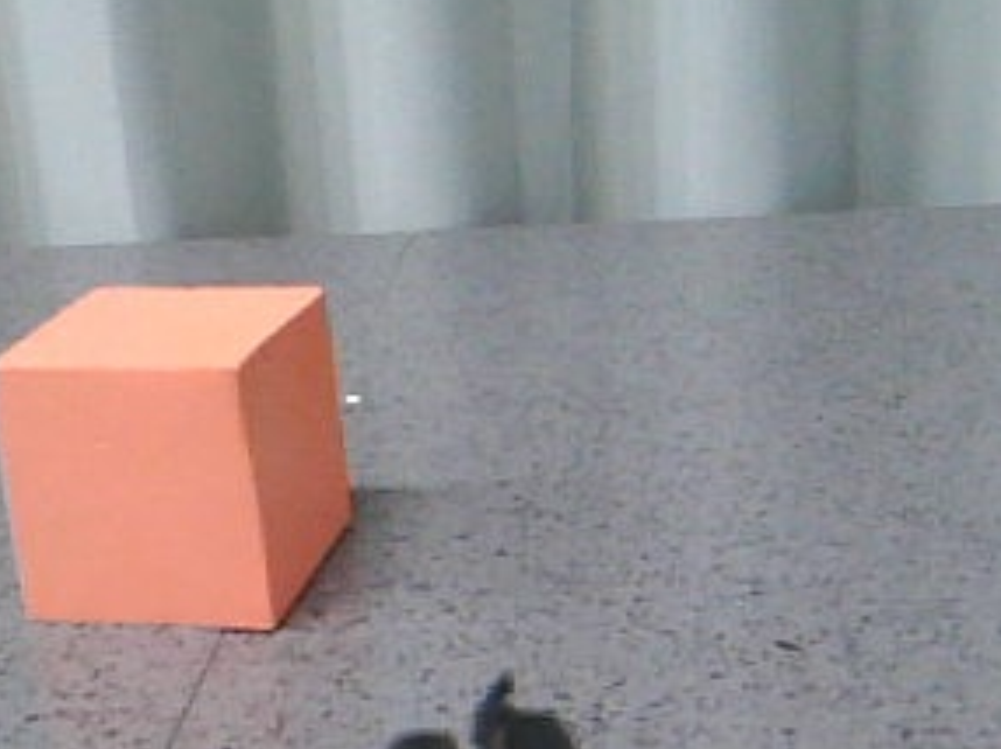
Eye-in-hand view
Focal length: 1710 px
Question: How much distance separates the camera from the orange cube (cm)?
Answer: 37.5

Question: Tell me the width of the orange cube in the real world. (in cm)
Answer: 8.1

